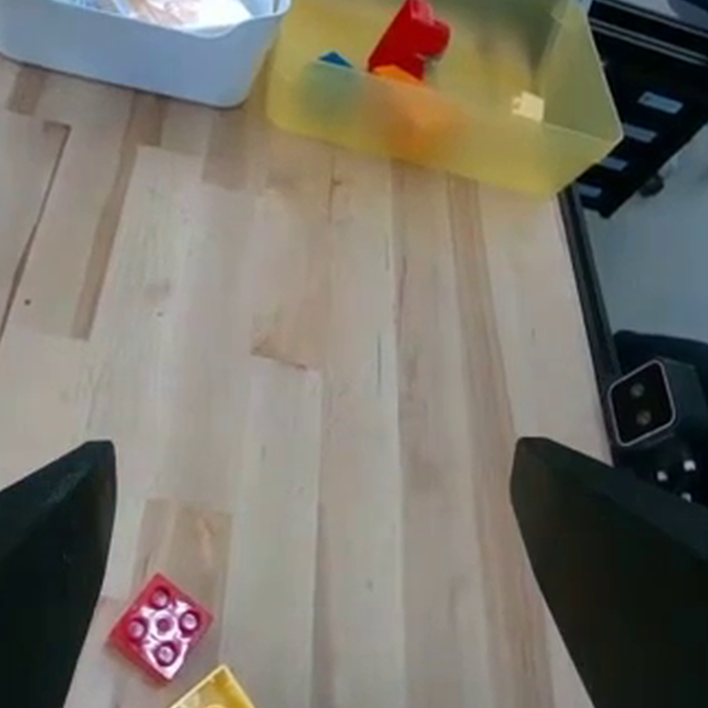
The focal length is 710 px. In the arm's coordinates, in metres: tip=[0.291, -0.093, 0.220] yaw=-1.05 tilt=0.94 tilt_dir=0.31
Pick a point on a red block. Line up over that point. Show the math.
Red block: pixel (160, 628)
Where the gripper would land: (137, 665)
Gap right in the image ≈ 0.008 m
Gap up in the image ≈ 0.014 m
Image right, in the arm's axes = (cos(yaw), sin(yaw)) = (cos(-1.05), sin(-1.05)) = (0.498, -0.867)
Image up, in the arm's axes = (-sin(yaw), cos(yaw)) = (0.867, 0.498)
Move = gap right × image right + gap up × image up = 0.008 × (0.498, -0.867) + 0.014 × (0.867, 0.498) = (0.016, 0.000) m
New position = tip + move = (0.291, -0.093) + (0.016, 0.000) = (0.307, -0.093) m
Length of the move = √(0.016² + 0.000²) = 0.016 m
Lined up to begin with (within 0.02 m)? 0.016 < 0.02, so yes
